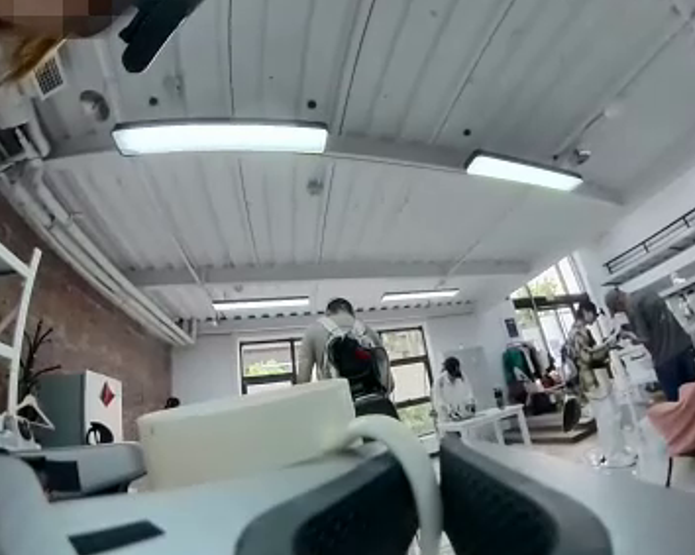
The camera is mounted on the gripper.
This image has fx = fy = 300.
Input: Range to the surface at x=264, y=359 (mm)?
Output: Approximately 4969 millimetres.
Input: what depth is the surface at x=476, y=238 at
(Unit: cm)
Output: Approximately 359.0 centimetres.
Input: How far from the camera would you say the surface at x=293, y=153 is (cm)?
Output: Approximately 226.3 centimetres.
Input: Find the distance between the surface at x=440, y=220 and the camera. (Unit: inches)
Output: Approximately 126.1 inches.
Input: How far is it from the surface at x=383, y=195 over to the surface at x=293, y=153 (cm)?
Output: Approximately 92.9 centimetres.
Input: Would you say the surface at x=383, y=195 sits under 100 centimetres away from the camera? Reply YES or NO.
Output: NO.
